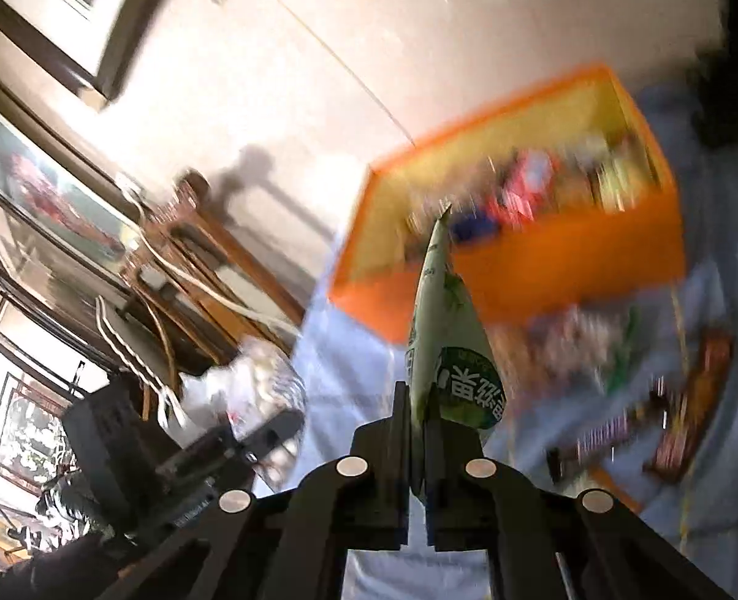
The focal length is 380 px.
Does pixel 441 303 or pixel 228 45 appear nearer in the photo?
pixel 441 303

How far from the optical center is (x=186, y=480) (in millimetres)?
183

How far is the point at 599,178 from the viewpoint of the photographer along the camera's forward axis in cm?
26.8

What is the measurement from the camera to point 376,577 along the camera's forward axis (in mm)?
292

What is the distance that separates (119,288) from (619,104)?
151.7 centimetres

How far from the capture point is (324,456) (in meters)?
0.424

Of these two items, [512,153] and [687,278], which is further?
[512,153]

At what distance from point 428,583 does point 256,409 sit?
0.699 ft

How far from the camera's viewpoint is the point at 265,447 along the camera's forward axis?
0.709 feet

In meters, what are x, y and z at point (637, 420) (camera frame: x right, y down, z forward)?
(0.186, 0.086, 0.207)

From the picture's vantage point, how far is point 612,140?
0.299m

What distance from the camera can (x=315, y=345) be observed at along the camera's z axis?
551mm

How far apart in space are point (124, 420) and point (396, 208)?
0.364 m

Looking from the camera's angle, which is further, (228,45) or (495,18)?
(228,45)

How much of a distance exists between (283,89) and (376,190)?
8.96 inches

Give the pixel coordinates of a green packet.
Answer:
(445, 346)

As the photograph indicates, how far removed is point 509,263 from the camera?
252 mm

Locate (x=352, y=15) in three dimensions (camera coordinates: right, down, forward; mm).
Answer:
(-32, -341, 362)
